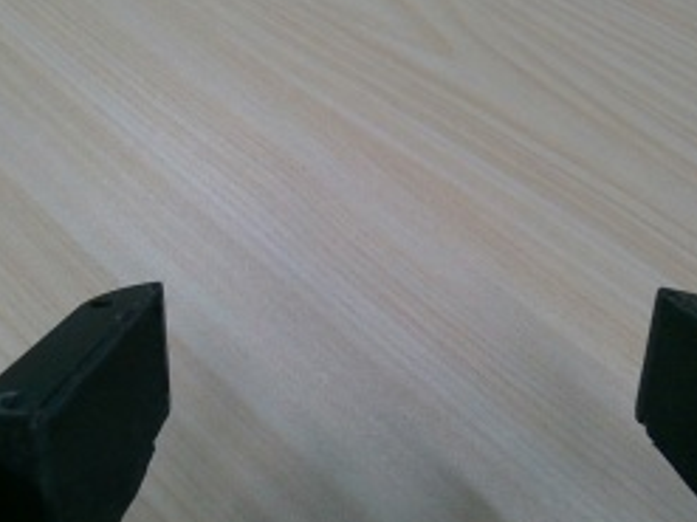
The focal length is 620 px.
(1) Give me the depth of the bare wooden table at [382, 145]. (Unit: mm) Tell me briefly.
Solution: Measured from the camera, the bare wooden table at [382, 145] is 179 mm away.
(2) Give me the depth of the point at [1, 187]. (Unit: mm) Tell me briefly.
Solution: Measured from the camera, the point at [1, 187] is 153 mm away.
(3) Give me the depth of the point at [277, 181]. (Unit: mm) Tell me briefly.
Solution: Measured from the camera, the point at [277, 181] is 167 mm away.
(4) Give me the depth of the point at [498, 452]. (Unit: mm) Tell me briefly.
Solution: Measured from the camera, the point at [498, 452] is 133 mm away.
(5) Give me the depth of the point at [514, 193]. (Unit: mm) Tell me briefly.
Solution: Measured from the camera, the point at [514, 193] is 176 mm away.
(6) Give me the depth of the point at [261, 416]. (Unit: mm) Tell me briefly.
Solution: Measured from the camera, the point at [261, 416] is 131 mm away.
